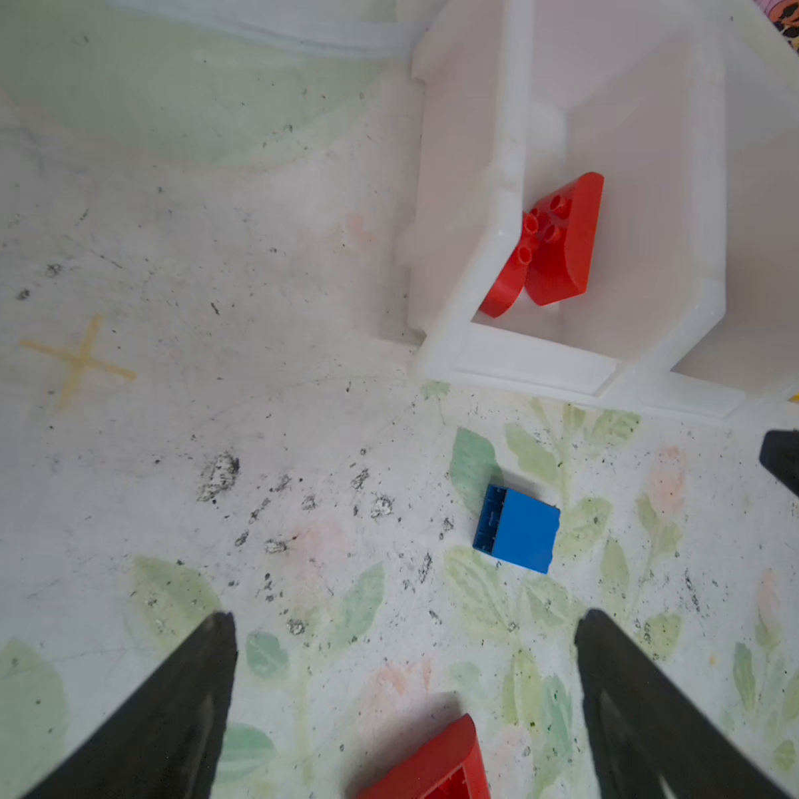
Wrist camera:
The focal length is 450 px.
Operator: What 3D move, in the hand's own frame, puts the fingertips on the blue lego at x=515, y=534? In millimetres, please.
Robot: Right: 50 mm, down: 67 mm, forward: 99 mm
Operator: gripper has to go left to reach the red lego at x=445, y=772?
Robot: No
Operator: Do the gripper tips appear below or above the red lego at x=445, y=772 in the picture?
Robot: Above
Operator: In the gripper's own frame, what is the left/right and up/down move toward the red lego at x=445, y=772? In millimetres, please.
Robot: Right: 14 mm, down: 124 mm
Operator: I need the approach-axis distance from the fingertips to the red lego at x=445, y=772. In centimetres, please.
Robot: About 3.3 cm
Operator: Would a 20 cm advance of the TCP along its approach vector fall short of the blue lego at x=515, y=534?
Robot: No
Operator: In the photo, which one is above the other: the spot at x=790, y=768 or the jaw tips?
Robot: The jaw tips
